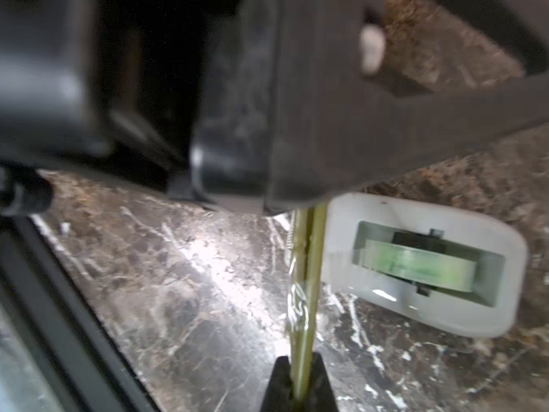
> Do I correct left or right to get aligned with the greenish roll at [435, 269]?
The greenish roll at [435, 269]? right.
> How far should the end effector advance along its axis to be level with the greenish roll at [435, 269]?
37 millimetres or so.
